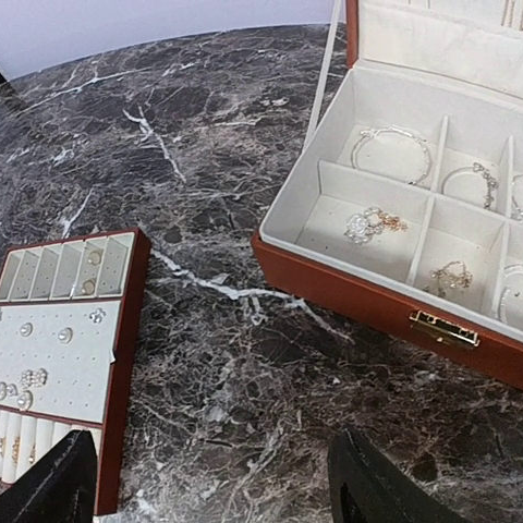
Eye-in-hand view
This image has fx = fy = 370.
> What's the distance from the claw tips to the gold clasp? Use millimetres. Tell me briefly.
The distance separating the gold clasp from the fingertips is 128mm.
